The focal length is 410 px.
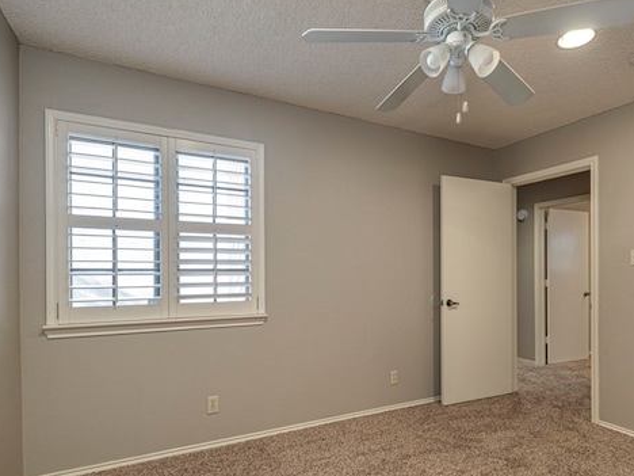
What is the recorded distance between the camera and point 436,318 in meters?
3.69

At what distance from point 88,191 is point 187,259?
26.8 inches

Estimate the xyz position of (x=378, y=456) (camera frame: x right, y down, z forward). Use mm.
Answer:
(404, 1414, 2566)

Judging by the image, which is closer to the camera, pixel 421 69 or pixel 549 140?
pixel 421 69

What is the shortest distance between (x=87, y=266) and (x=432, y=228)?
106 inches

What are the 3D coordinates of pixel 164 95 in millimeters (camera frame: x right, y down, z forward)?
(-977, -924, 2836)

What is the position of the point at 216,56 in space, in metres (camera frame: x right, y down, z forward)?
(-0.58, -1.07, 2.53)

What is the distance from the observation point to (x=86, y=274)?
256 cm

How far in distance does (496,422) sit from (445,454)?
0.76m

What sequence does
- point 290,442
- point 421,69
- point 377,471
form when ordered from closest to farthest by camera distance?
point 421,69 < point 377,471 < point 290,442

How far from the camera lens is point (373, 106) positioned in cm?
318

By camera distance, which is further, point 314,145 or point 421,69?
point 314,145

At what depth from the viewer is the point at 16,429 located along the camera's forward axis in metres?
2.33

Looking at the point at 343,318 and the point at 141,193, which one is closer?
the point at 141,193

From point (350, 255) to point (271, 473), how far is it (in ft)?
5.42

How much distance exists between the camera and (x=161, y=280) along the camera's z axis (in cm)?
275

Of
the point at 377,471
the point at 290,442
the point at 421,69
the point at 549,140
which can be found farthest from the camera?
the point at 549,140

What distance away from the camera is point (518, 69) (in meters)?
2.50

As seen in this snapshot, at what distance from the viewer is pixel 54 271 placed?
99.0 inches

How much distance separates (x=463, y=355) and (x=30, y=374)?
3.15 m

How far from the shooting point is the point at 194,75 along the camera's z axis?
2798 mm

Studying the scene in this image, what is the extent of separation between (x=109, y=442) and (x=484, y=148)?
156 inches

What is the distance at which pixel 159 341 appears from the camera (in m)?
2.72
